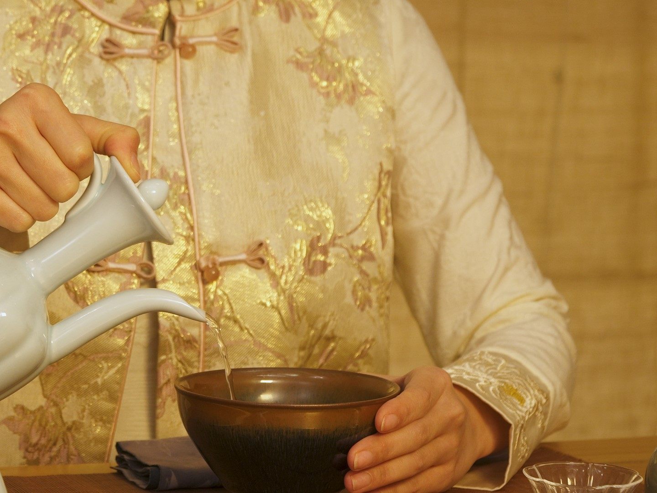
Along its longest axis, how long is the tea bowl rim seen at 284,405? Answer in a sentence.
I make the tea bowl rim seen at 284,405 about 13.0 centimeters.
Figure out whether the gray folded cloth or the white porcelain teapot seen at 15,292 is nearer the camera. Answer in a sentence.
The white porcelain teapot is nearer the lens.
